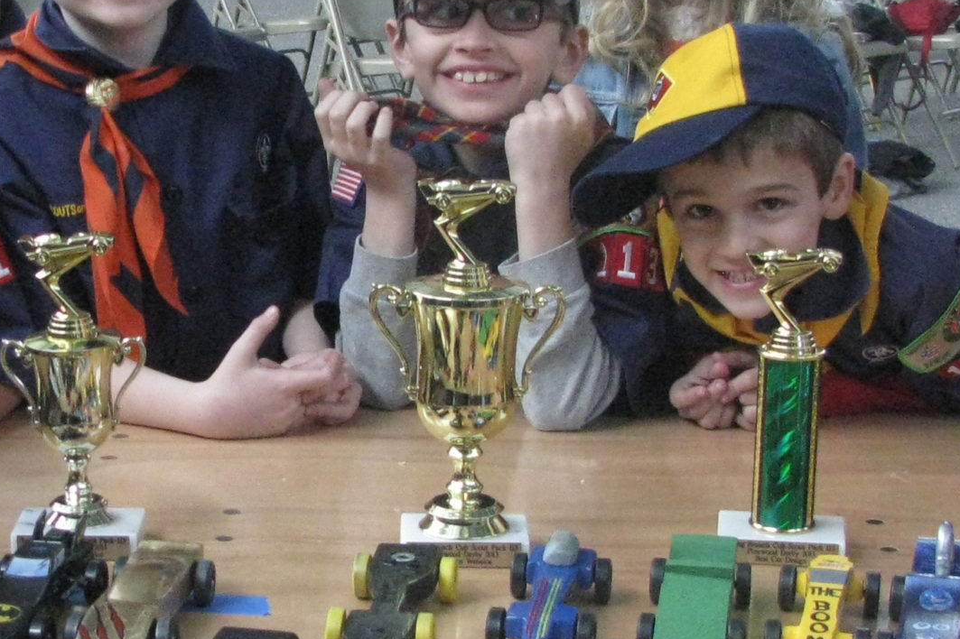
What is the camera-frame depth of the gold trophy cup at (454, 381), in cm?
170.8
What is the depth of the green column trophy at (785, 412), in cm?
166.4
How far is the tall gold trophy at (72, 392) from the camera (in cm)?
174.1
